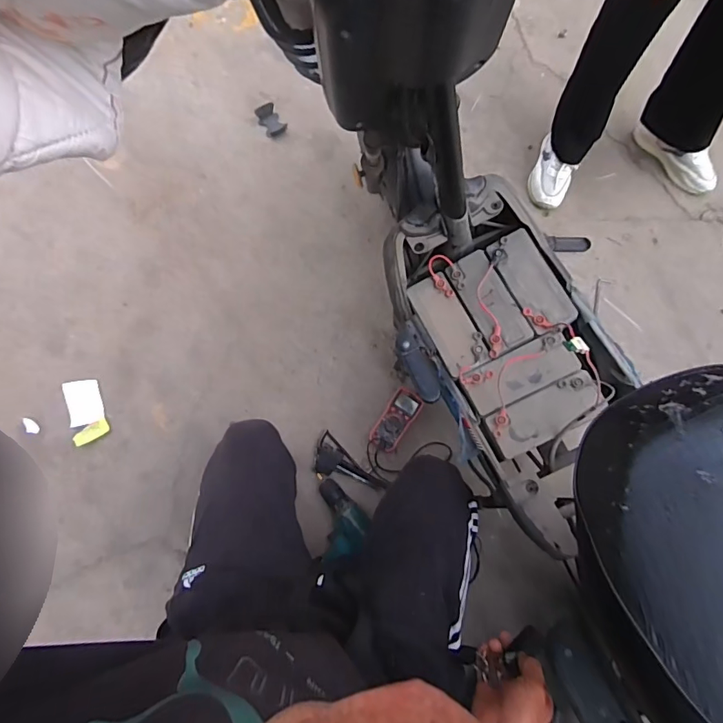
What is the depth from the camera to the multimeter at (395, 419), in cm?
99.8
